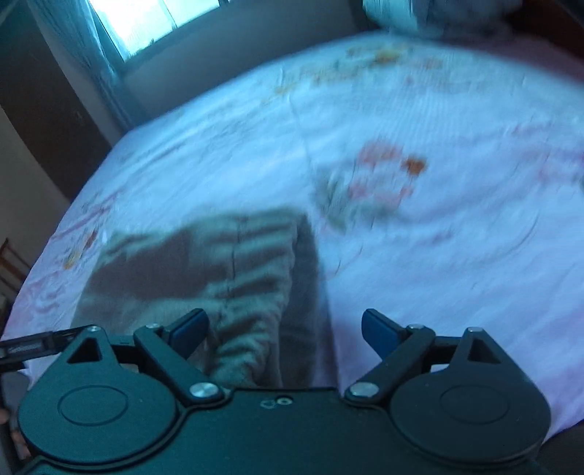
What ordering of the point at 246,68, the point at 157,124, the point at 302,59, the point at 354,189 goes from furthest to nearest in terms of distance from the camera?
the point at 246,68 > the point at 157,124 > the point at 302,59 > the point at 354,189

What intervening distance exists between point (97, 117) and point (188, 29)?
97.2cm

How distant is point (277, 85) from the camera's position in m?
0.687

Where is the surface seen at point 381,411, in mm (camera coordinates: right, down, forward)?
(21, 36, 49)

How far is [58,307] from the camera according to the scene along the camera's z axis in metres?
0.397

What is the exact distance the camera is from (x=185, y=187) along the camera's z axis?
0.444 meters

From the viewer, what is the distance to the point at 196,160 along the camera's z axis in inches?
20.31

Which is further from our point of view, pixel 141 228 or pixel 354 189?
pixel 141 228

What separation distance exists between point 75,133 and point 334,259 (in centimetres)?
242.2

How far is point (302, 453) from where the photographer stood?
0.039 meters

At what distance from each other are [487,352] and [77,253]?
0.743 metres

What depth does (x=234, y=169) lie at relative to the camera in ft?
1.362

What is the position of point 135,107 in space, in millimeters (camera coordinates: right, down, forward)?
(-1053, -978, 1504)

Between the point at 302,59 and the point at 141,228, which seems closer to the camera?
the point at 141,228

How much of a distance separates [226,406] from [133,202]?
598 mm

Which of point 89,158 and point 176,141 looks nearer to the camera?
point 176,141

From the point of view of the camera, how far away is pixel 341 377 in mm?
160

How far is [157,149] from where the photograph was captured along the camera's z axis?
741 mm

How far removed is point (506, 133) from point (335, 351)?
13.40 inches

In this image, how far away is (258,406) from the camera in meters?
0.052

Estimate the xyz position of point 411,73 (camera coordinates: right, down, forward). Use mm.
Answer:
(275, -378, 455)

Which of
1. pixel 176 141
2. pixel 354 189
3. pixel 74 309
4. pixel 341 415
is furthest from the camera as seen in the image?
pixel 176 141

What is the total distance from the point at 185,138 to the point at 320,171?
513 mm
